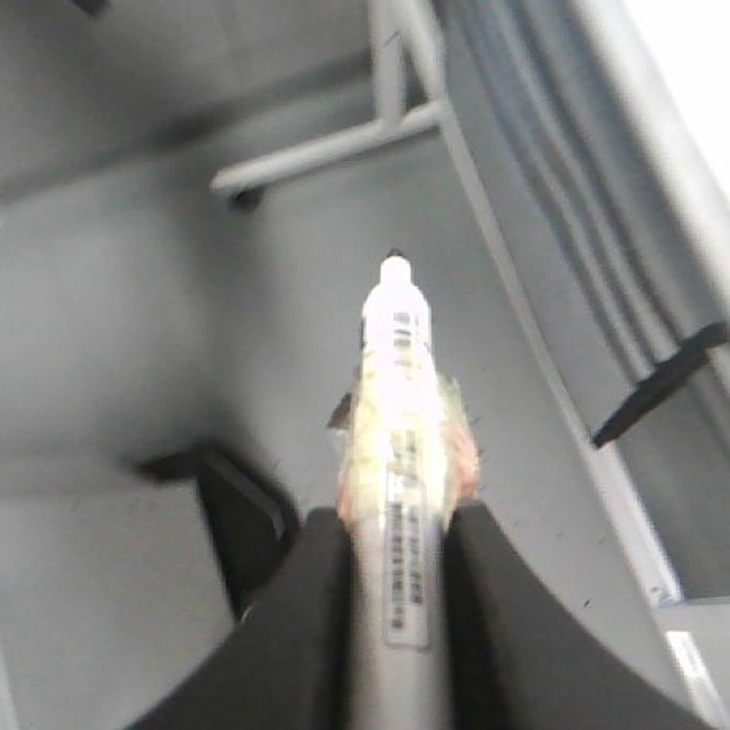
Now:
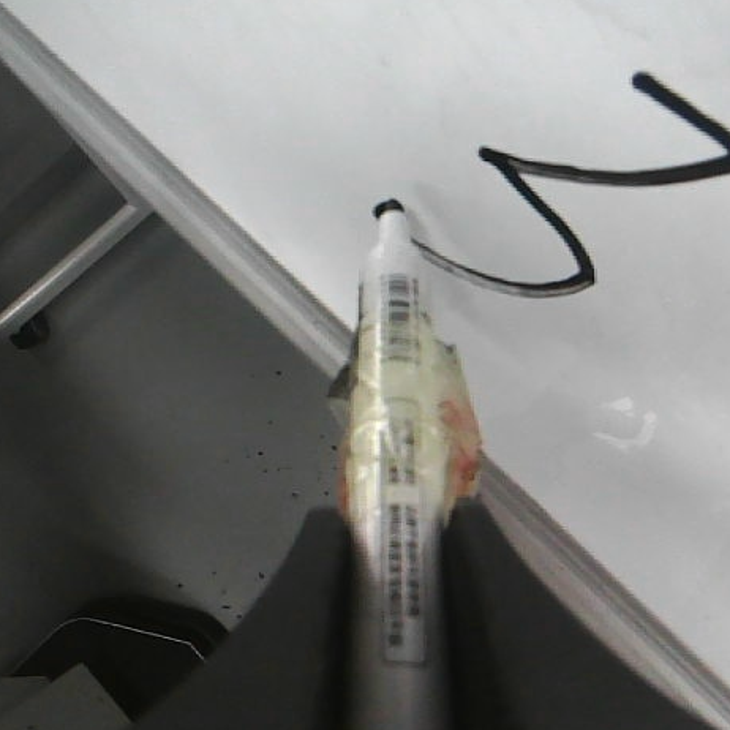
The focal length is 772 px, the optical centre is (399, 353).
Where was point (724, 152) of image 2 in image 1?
out of view
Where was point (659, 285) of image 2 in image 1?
out of view
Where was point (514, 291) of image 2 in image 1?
out of view
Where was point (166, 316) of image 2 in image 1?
[358, 233]
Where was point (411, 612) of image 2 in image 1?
moved
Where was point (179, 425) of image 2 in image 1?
[331, 328]
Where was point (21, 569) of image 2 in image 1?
[155, 387]
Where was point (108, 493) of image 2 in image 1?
[250, 358]
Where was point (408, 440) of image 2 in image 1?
moved
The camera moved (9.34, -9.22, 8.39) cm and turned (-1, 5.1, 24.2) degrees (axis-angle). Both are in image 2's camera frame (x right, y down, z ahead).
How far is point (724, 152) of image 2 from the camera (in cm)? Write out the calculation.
Same point in image 1: out of view, so can't triangulate
Depth ≈ 13.4 cm
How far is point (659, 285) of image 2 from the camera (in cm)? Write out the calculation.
Same point in image 1: out of view, so can't triangulate
Depth ≈ 15.4 cm
